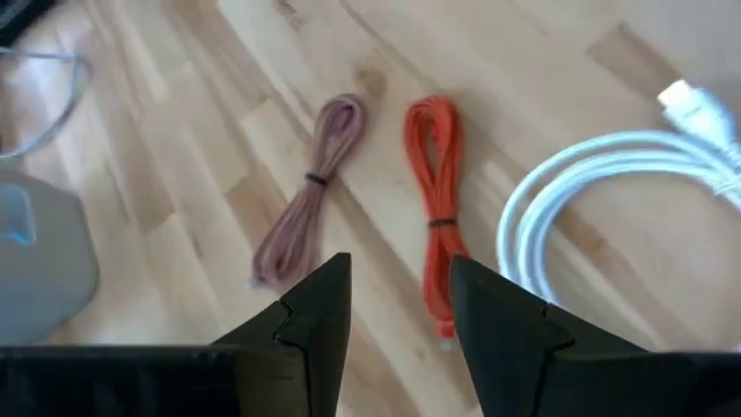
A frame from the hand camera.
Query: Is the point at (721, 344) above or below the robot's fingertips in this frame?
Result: below
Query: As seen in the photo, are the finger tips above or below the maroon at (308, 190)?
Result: below
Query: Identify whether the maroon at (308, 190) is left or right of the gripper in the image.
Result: left
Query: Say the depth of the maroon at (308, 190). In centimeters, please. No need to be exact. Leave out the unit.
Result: 28
